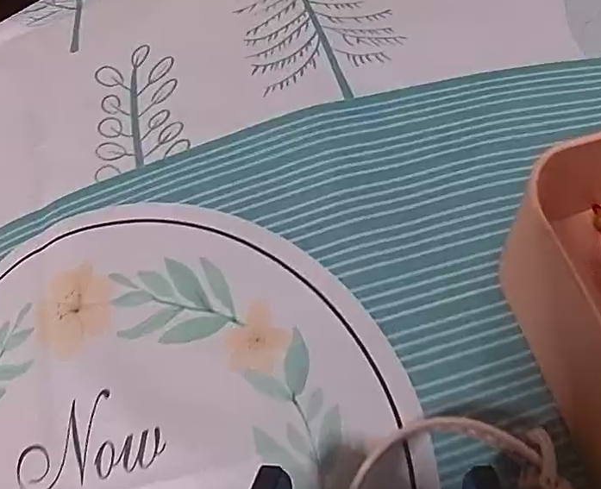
[INFO] pixel (345, 115) compared to pixel (3, 2), nearer: Pixel (345, 115).
[INFO] pixel (450, 439) compared to pixel (159, 48), nearer: Pixel (450, 439).
[INFO] pixel (292, 13) compared to pixel (263, 343), nearer: Pixel (263, 343).
[INFO] measured depth of pixel (52, 130): 21.2 cm.
[INFO] measured distance pixel (292, 13) to pixel (3, 2): 69.0 cm.
